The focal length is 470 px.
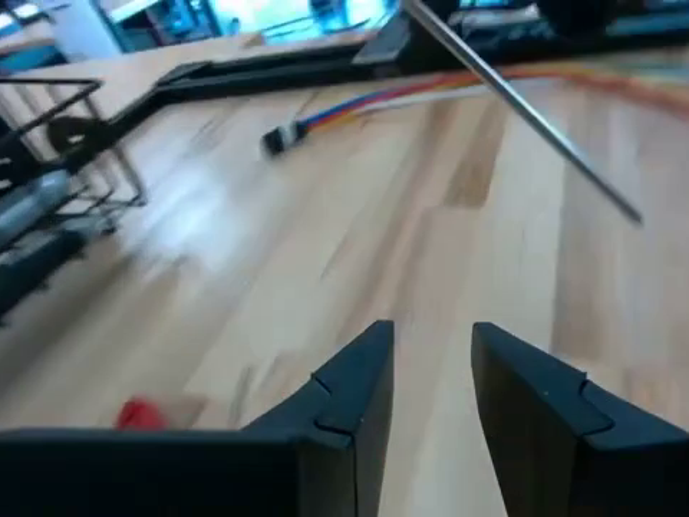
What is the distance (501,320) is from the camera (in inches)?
8.71

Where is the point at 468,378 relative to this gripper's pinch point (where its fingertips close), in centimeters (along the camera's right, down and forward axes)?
(3.4, 3.4, 9.6)

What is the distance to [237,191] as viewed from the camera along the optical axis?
15.72 inches

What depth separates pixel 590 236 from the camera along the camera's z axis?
24.4 centimetres

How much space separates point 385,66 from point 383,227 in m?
0.253

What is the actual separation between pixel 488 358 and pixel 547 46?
1.368ft

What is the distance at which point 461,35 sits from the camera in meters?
0.466

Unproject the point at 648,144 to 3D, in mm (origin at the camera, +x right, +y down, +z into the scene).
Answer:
(201, -76, 288)

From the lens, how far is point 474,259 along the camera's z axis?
0.847ft

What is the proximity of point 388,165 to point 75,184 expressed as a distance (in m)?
0.257

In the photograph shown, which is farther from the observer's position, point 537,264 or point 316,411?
point 537,264

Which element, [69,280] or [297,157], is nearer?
[69,280]

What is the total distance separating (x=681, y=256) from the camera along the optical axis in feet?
0.708

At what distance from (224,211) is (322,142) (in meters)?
0.110

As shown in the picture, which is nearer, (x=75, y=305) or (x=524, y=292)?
(x=524, y=292)

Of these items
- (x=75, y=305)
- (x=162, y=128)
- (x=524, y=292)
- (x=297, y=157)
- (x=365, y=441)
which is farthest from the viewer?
(x=162, y=128)

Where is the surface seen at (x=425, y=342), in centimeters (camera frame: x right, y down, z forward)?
(4.0, 4.1, 22.6)

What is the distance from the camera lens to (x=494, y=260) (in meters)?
0.252

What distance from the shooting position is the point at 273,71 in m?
0.564

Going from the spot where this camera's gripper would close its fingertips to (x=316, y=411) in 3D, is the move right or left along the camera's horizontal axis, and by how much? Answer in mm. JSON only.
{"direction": "left", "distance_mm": 25}

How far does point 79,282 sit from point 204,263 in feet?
0.340

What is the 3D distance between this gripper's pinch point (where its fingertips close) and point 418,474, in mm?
97

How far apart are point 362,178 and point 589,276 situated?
0.613 feet

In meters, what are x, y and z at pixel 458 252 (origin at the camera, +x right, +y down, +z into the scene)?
(0.067, -0.004, 0.266)

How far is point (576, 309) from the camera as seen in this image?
0.213 metres

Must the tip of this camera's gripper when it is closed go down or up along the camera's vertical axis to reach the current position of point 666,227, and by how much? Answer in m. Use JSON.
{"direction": "up", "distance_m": 0.037}

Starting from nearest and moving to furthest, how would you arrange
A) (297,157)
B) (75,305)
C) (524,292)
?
(524,292)
(75,305)
(297,157)
